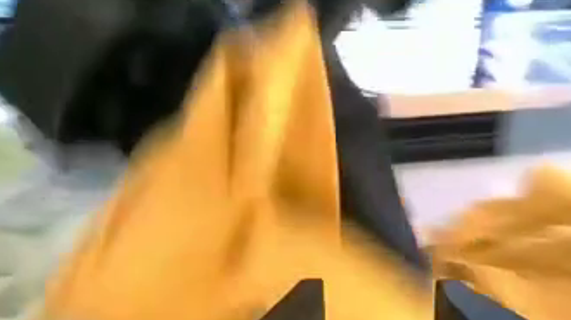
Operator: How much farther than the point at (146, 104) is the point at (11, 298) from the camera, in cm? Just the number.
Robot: 13.2
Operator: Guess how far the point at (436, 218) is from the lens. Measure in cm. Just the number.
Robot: 49.2
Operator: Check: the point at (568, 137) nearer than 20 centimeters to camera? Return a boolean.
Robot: false
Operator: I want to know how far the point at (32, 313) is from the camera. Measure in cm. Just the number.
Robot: 33.7
